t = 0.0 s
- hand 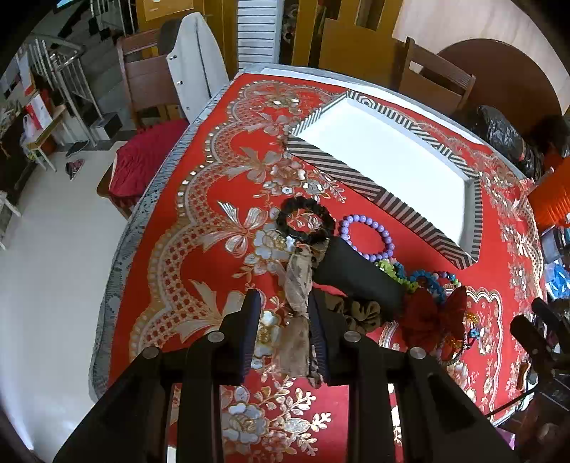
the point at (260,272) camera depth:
233 millimetres
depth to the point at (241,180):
282 millimetres
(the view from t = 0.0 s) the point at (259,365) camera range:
191 millimetres
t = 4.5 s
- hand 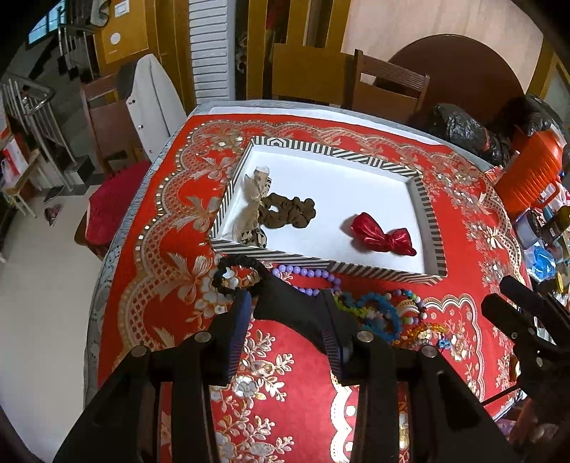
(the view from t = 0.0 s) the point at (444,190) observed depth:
315 millimetres
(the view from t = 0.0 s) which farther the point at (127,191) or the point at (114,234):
the point at (114,234)
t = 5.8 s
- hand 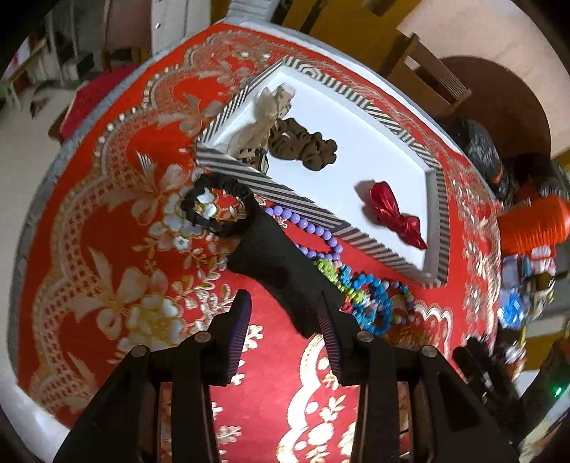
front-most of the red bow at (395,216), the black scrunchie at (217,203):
the black scrunchie
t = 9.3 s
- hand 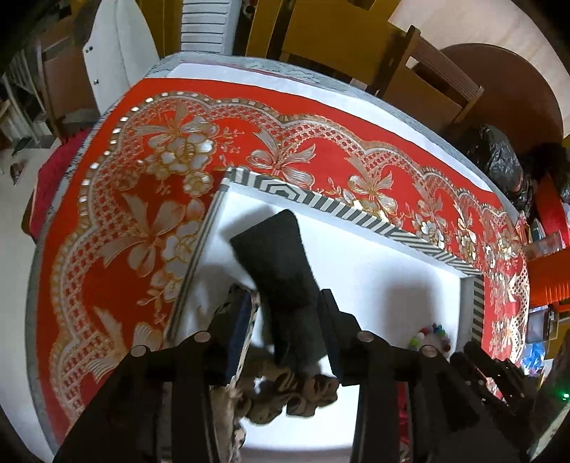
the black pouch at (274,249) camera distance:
147 millimetres
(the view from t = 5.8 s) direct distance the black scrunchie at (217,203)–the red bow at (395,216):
198 millimetres
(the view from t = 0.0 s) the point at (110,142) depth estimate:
1341 millimetres
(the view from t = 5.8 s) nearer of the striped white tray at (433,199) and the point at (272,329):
the point at (272,329)
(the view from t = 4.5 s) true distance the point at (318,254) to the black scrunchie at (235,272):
112 millimetres
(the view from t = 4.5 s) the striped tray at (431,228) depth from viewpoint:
308 millimetres
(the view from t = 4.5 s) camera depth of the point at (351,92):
774 millimetres
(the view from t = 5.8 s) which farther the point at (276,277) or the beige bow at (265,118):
the beige bow at (265,118)
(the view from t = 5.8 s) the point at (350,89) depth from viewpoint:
266 millimetres
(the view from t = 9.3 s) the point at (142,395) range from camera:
45 millimetres
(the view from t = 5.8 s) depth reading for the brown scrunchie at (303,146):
221 millimetres
